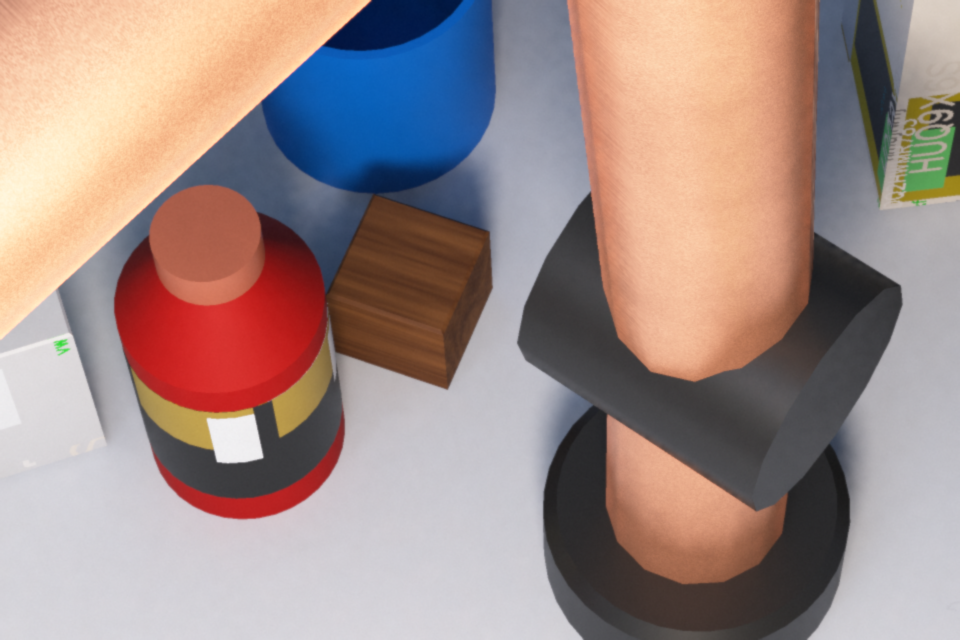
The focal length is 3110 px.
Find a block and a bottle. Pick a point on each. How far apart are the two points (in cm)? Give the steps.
Block: pixel (410, 291), depth: about 91.8 cm
Bottle: pixel (231, 355), depth: about 84.7 cm
Difference across the image: about 5.1 cm
Depth difference = 91.8 - 84.7 = 7.1 cm
Straight-line distance = sqrt(difference across the image^2 + depth difference^2) = sqrt(5.1^2 + 7.1^2) = 8.7 cm
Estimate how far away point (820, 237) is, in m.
0.783
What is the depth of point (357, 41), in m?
1.000
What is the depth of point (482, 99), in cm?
96.9
